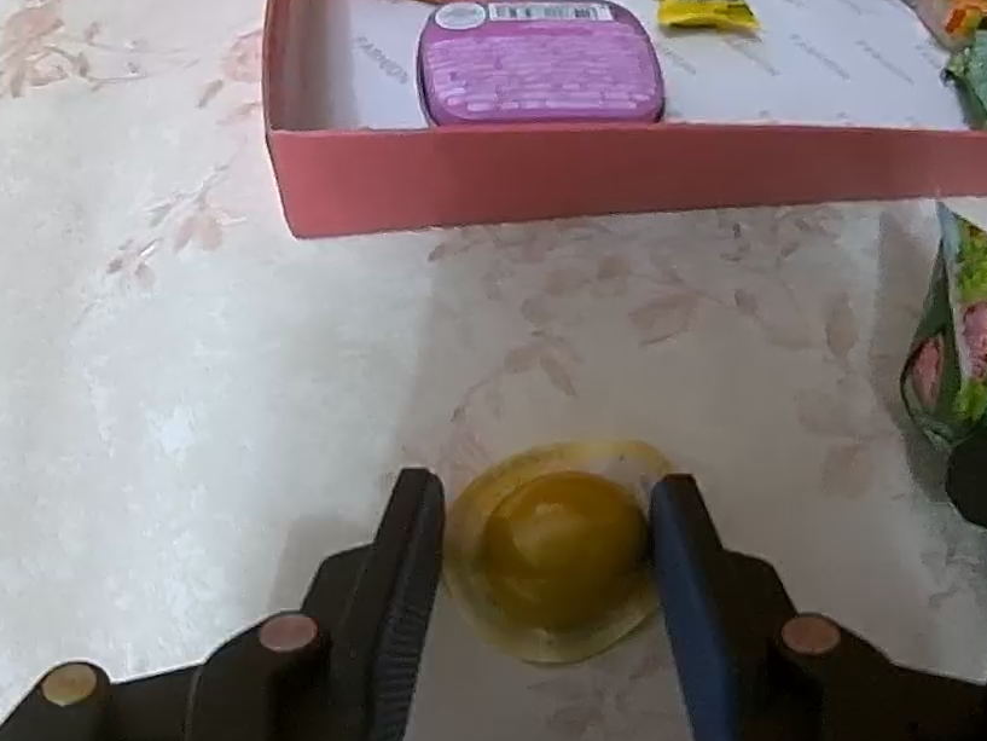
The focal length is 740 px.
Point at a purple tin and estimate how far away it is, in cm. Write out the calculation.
Position in the image: (541, 61)
Edges: (415, 65), (657, 60)
Apparent size = √((657 - 415)² + (65 - 60)²) = 242 px
Physical size ≈ 5.9 cm
Distance from the camera = focal length × physical size / apparent size = 740 × 5.9 / 242 = 18.0 cm
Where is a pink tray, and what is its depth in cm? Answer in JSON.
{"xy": [692, 185], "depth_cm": 16.4}
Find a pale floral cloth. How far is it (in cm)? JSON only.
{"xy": [149, 324], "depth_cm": 14.2}
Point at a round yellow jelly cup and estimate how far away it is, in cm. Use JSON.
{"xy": [559, 548], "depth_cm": 11.1}
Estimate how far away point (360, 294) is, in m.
0.152
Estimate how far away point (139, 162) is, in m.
0.164
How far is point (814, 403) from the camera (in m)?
0.151
